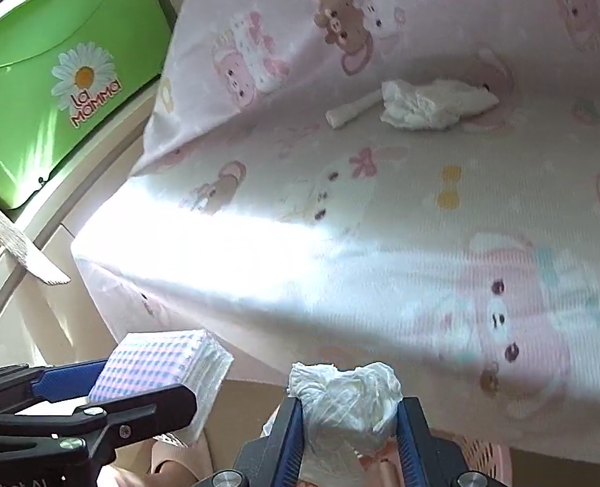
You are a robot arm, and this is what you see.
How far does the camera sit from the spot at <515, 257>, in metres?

The depth is 0.143 m.

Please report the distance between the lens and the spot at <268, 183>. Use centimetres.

Roughly 24.9 cm from the viewpoint.

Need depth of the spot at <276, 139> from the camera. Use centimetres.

It's 29.0 cm away.

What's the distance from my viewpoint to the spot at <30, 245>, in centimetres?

Depth: 40.0 cm.

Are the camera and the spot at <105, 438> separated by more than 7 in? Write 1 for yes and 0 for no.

0

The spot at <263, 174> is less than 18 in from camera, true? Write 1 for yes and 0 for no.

1

